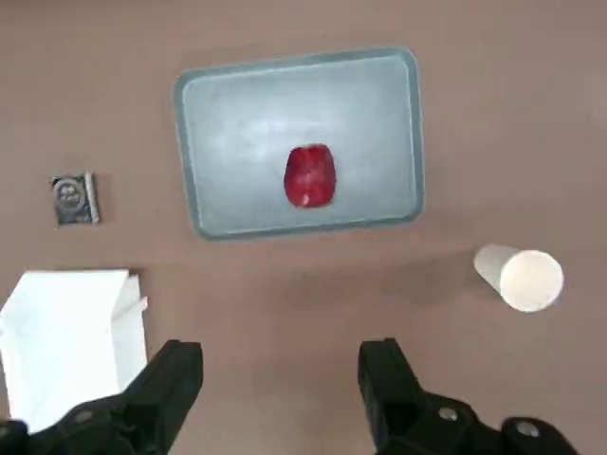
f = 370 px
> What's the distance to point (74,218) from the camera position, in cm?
54.3 cm or so.
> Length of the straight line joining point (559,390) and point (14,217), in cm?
About 90.7 cm.
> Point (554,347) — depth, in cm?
Around 57.5 cm.
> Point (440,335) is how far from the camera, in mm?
577 mm or so.
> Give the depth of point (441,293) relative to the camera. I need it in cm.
The camera is 56.6 cm from point (441,293).
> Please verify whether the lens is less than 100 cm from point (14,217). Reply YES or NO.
YES
